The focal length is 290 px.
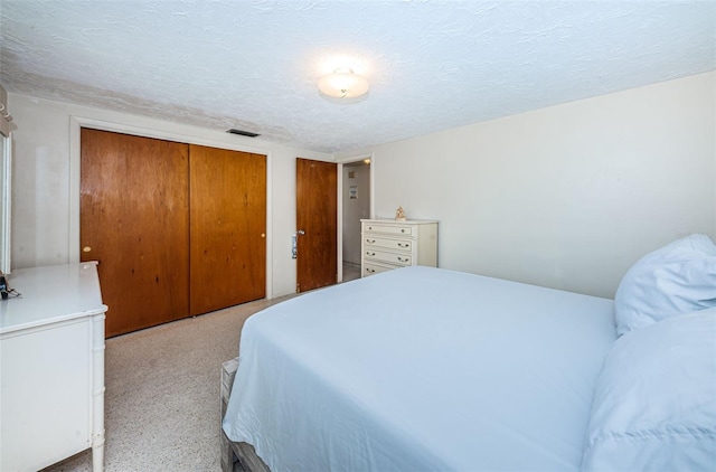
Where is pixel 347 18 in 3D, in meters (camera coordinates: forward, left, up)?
(1.37, 0.05, 1.04)

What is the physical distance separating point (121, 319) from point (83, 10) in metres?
2.59

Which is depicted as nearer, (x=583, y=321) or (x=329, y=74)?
(x=583, y=321)

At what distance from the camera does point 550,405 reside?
76cm

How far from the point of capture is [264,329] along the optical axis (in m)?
1.24

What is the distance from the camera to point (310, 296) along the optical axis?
1.68 metres

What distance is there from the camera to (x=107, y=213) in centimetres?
270

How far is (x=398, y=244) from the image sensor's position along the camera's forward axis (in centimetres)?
329

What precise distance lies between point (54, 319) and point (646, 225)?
141 inches

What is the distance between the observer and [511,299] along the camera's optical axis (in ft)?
5.34

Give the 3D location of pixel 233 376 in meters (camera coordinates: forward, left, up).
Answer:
(1.33, 0.58, -0.65)

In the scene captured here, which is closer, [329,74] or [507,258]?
[329,74]

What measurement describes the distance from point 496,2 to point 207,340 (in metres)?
3.20

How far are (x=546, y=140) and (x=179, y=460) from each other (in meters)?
3.44

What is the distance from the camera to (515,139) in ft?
8.95

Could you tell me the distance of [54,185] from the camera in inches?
95.1

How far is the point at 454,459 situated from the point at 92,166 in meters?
3.47

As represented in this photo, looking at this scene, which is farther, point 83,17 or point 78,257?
point 78,257

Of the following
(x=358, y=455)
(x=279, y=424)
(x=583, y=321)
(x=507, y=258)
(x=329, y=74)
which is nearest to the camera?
(x=358, y=455)

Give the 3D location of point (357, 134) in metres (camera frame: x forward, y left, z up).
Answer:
(3.39, 0.01, 1.20)

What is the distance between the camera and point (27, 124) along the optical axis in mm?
2293

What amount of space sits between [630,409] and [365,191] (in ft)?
18.0

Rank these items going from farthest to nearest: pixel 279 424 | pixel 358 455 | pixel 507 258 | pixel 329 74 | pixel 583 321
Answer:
pixel 507 258 → pixel 329 74 → pixel 583 321 → pixel 279 424 → pixel 358 455
